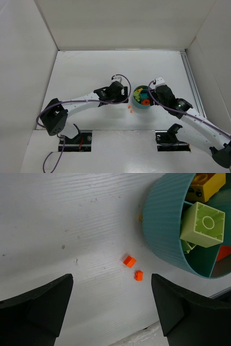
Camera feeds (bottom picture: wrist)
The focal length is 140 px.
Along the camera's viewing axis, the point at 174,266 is 10.9 in out.
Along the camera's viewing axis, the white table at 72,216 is 7.4 in out.
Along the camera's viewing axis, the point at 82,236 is 7.9 in out.
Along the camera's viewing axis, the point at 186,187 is 5.1 in out.
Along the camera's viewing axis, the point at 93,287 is 8.9 in out.
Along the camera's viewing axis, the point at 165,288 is 4.1 in out.
